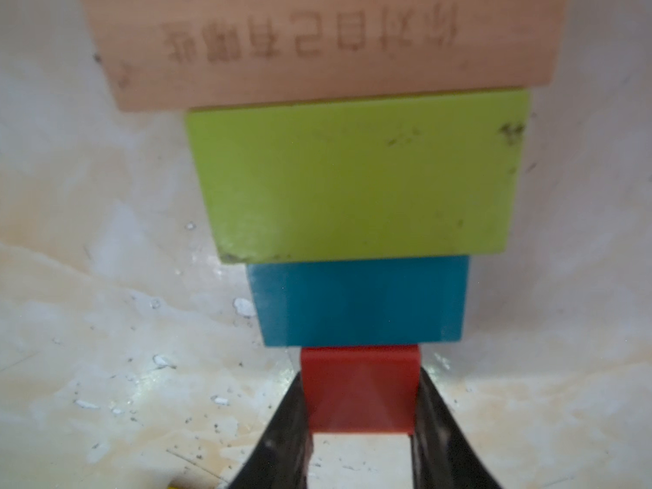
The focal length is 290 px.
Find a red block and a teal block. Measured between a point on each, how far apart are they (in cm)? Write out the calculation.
Red block: pixel (360, 396), depth ≈ 7.7 cm
Teal block: pixel (358, 302), depth ≈ 6.7 cm
Difference in the image plane ≈ 2.6 cm
Depth difference = 7.7 − 6.7 = 1.0 cm
Total distance = √(difference in the image plane² + depth difference²) = √(2.6² + 1.0²) = 2.8 cm
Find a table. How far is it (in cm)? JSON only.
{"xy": [65, 284], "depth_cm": 8.4}
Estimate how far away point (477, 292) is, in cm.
8.2
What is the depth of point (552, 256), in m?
0.078
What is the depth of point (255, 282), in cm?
6.6
